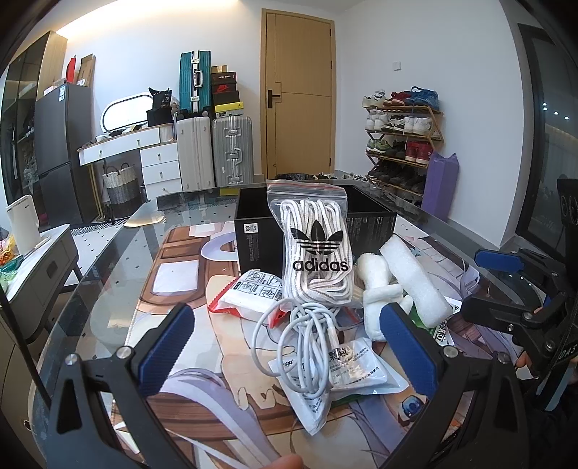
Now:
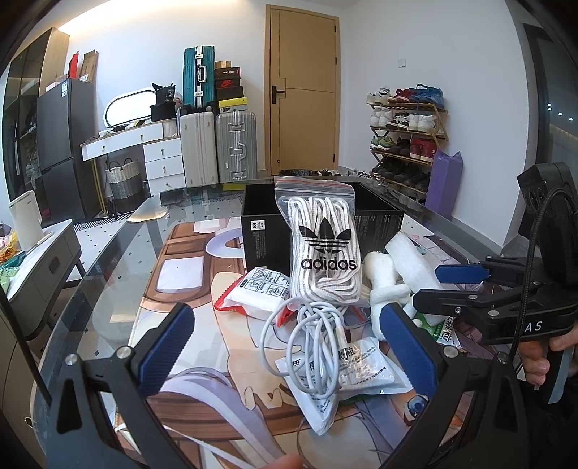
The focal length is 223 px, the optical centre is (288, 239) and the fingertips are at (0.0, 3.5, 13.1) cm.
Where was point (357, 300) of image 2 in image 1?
[350, 301]
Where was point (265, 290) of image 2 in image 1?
[258, 292]
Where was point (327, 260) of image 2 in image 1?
[318, 262]
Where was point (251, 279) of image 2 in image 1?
[244, 281]
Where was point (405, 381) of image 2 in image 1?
[399, 381]
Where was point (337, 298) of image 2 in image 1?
[329, 299]
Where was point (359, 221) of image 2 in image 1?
[351, 223]
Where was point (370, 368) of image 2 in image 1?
[362, 369]
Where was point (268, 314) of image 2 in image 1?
[260, 315]
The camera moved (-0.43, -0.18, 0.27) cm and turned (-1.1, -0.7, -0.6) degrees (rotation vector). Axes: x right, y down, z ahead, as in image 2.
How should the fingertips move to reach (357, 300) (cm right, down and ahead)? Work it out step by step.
Same point in image 1: (350, 301)
Lens distortion: small
Corrected for the turn = (350, 301) rotated by (1.1, 0.7, 0.6) degrees = (352, 297)
Disparity in x = 352 - 357 = -5 px, too small to triangulate
Estimated depth ~ 17.1 cm
Right of the camera ~ 5.7 cm
Down from the camera ~ 5.0 cm
Offset = (right, down, depth) - fingertips = (5.7, 5.0, 17.1) - (0.0, 3.5, 13.1) = (5.7, 1.5, 4.0) cm
Between the fingers? no
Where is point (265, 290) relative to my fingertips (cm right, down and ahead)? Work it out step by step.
Same point in image 1: (258, 292)
Lens distortion: small
Corrected for the turn = (258, 292) rotated by (1.1, 0.7, 0.6) degrees = (260, 287)
Disparity in x = 260 - 265 = -5 px, too small to triangulate
Estimated depth ~ 18.7 cm
Right of the camera = (x - centre x) * depth / focal length = (265 - 288) * 18.7 / 223 = -1.9 cm
Down from the camera = (y - centre y) * depth / focal length = (290 - 239) * 18.7 / 223 = 4.3 cm
Offset = (right, down, depth) - fingertips = (-1.9, 4.3, 18.7) - (0.0, 3.5, 13.1) = (-1.9, 0.8, 5.6) cm
Between the fingers? no
